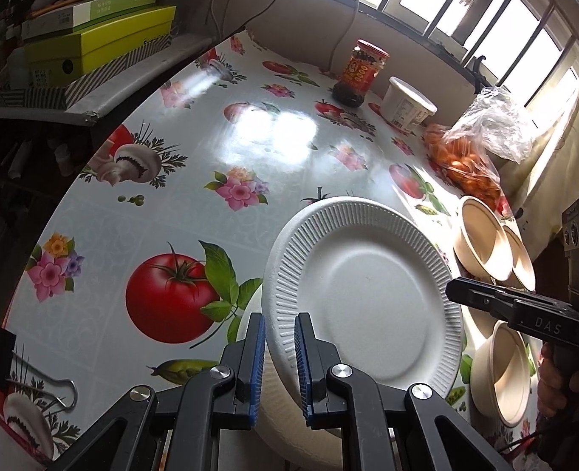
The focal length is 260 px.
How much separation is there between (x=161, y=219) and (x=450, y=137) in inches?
20.69

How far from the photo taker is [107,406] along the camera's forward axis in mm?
108

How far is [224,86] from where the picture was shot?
352mm

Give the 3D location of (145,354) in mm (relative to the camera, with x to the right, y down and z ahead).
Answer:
(-94, 76, 138)

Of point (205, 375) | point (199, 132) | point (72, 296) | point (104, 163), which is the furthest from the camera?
point (199, 132)

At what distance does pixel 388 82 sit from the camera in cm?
59.5

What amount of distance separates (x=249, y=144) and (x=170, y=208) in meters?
0.127

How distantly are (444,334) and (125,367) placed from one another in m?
0.232

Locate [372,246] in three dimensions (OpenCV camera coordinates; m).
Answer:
(0.063, 0.008, 0.190)

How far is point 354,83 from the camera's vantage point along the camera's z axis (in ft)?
1.386

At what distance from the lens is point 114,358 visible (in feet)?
0.420

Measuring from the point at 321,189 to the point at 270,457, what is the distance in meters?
0.254

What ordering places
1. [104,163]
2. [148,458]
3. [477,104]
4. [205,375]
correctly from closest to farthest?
[148,458]
[205,375]
[104,163]
[477,104]

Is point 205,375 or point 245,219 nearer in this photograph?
point 205,375

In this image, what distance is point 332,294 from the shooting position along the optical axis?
160 millimetres

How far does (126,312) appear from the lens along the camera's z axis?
0.486ft

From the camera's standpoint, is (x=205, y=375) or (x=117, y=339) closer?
(x=205, y=375)

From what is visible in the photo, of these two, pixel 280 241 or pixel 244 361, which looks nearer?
pixel 244 361

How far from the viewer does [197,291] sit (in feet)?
0.577

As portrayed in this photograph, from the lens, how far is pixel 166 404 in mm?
61

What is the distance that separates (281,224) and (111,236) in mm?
148

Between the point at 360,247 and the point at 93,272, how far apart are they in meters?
0.200

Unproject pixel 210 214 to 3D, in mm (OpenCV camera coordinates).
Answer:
(-67, -19, 216)
